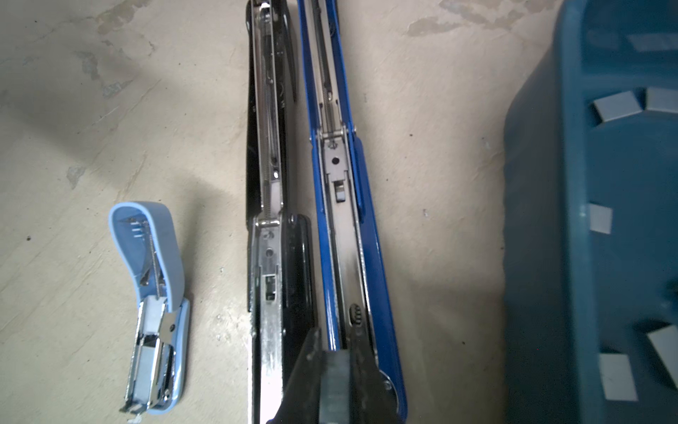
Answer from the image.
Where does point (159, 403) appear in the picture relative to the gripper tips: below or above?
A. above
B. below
B. below
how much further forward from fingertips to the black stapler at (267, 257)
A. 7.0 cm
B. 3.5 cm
B. 3.5 cm
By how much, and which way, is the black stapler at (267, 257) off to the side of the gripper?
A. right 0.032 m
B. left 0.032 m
B. left 0.032 m
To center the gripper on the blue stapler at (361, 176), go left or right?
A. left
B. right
B. right
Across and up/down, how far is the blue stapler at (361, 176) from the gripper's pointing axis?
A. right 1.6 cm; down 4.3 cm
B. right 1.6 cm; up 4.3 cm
B. right 1.6 cm; up 4.3 cm
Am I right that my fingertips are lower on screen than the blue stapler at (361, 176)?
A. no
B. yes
B. yes
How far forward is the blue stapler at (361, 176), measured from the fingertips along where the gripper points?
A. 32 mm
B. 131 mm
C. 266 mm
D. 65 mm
D. 65 mm
